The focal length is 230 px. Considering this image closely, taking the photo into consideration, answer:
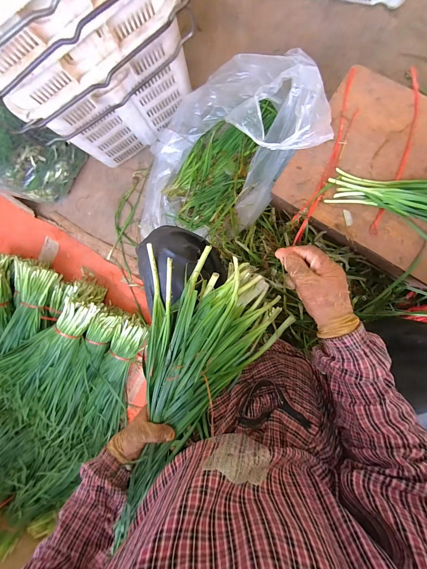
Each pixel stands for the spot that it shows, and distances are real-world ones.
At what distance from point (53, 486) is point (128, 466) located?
71.7 centimetres

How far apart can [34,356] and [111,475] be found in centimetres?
58.8

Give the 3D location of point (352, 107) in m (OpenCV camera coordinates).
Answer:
(0.306, -0.388, 0.507)

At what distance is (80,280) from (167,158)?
0.553 metres

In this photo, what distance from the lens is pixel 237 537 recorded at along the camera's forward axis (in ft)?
0.712

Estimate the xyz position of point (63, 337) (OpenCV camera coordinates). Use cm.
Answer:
(-49.3, 17.4, 76.1)

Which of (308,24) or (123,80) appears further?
(308,24)

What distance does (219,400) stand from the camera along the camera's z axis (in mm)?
425

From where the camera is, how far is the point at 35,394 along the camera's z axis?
2.617ft

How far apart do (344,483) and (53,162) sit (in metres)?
1.071

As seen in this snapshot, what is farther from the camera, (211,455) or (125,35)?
(125,35)

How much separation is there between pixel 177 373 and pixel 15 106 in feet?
2.355

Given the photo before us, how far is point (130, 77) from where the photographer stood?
0.570 metres

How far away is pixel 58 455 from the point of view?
838 millimetres

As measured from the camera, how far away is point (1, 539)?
85.1 cm

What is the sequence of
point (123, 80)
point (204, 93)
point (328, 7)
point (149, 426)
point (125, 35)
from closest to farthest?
1. point (149, 426)
2. point (125, 35)
3. point (123, 80)
4. point (204, 93)
5. point (328, 7)

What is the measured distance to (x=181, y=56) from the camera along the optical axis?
0.607 metres

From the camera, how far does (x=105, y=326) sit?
0.810m

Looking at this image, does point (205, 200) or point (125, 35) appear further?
point (205, 200)

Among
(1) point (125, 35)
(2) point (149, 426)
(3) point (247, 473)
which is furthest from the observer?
(1) point (125, 35)

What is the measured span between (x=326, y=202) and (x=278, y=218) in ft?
0.505

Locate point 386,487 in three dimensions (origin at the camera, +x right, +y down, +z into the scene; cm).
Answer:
(20.6, 24.3, 27.5)

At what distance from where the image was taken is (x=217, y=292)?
0.382 metres
